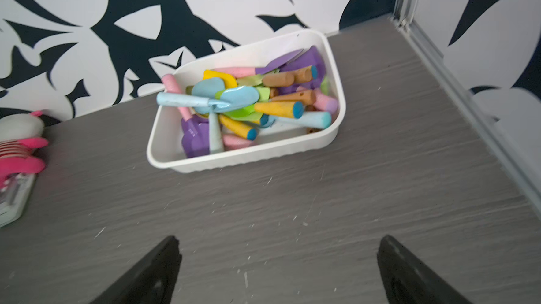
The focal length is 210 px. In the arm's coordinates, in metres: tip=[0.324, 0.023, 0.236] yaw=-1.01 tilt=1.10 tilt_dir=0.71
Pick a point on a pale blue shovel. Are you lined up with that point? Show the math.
Pale blue shovel: at (222, 98)
Spot straight below the gripper: (331, 270)
Gap right in the image: about -0.178 m
Gap up in the image: about 0.273 m
Image right, in the arm's axes = (cos(yaw), sin(yaw)) = (cos(-1.01), sin(-1.01)) = (0.532, -0.847)
Image up, in the arm's axes = (-sin(yaw), cos(yaw)) = (0.847, 0.532)
Move = gap right * image right + gap up * image up = -0.178 * (0.532, -0.847) + 0.273 * (0.847, 0.532) = (0.137, 0.296) m
Target = tip + move = (0.324, 0.023) + (0.137, 0.296) = (0.461, 0.319) m
Distance to move = sqrt(0.137^2 + 0.296^2) = 0.326 m
Lined up (within 0.02 m)? 0.326 >= 0.02, so no
